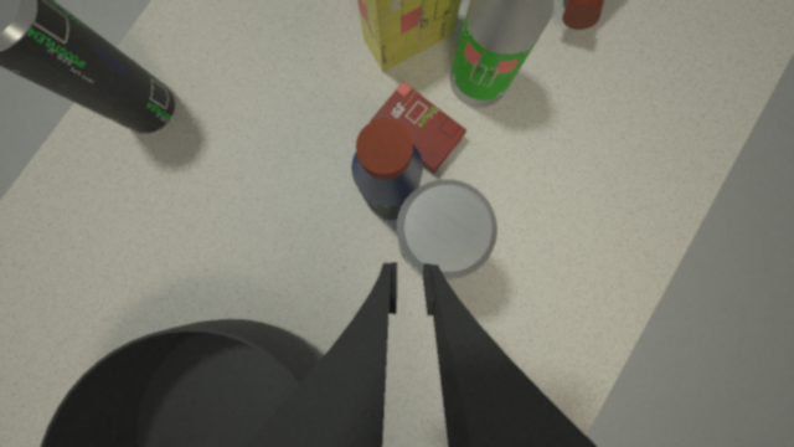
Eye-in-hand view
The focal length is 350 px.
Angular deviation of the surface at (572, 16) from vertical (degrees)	0
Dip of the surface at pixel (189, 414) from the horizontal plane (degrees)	0
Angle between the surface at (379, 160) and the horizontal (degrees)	0
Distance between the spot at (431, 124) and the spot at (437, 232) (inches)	6.2
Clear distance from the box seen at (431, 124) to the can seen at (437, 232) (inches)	1.4
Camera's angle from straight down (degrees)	6
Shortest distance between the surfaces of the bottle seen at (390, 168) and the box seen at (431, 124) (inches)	0.6
